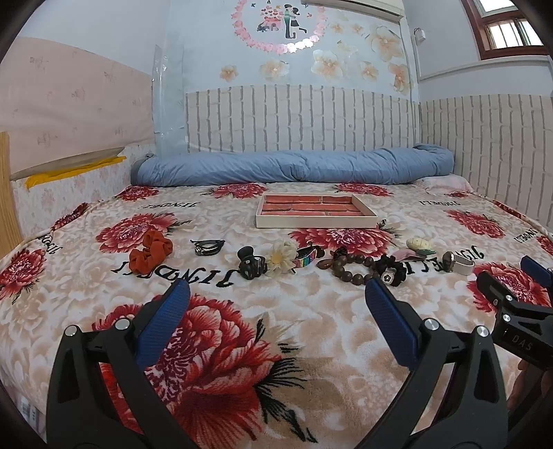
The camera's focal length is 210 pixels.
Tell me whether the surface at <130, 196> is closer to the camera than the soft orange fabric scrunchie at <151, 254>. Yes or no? no
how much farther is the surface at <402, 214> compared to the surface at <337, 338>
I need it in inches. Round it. 16
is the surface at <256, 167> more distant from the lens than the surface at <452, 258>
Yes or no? yes
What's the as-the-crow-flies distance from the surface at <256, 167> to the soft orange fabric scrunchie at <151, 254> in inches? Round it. 31
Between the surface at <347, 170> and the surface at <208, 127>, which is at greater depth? surface at <208, 127>
